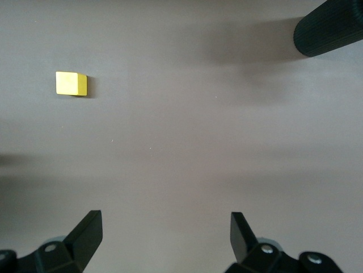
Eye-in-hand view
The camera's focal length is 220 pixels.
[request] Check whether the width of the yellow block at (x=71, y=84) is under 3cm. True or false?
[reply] false
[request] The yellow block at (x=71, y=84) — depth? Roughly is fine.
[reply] Roughly 0.49m from the viewpoint.
